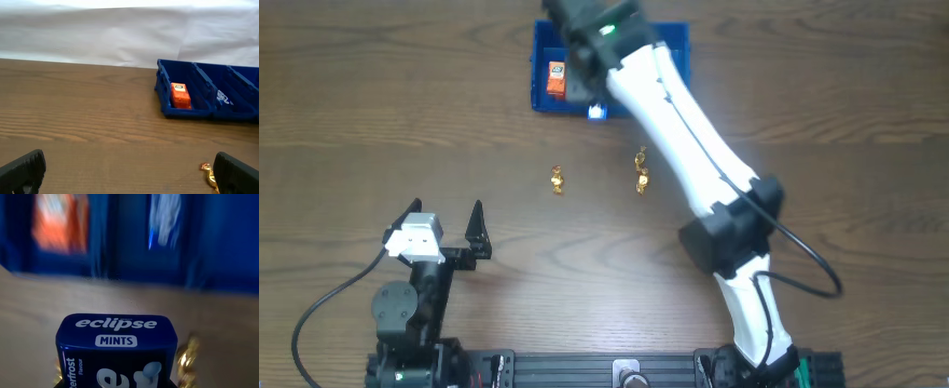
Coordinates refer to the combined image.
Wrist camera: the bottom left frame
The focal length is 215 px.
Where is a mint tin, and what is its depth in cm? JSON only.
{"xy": [116, 349], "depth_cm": 6.2}
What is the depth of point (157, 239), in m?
0.259
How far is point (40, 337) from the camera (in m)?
0.292
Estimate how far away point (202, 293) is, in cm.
27.6
